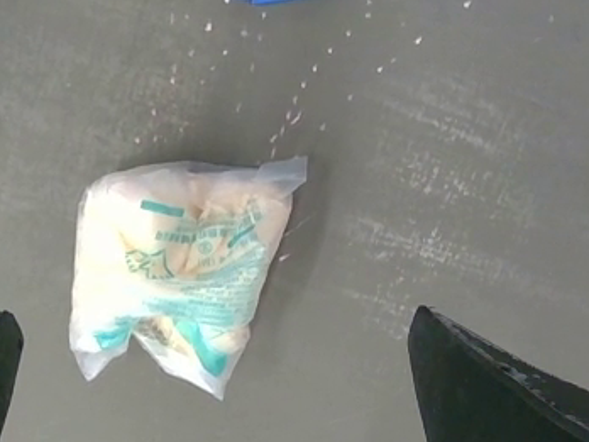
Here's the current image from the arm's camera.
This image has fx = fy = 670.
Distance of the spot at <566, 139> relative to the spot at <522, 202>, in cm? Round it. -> 3cm
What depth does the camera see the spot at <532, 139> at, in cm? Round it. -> 26cm
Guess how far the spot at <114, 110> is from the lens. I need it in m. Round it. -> 0.26m
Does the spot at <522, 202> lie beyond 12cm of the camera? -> yes
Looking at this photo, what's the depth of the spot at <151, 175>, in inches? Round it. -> 9in
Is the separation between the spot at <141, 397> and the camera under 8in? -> no
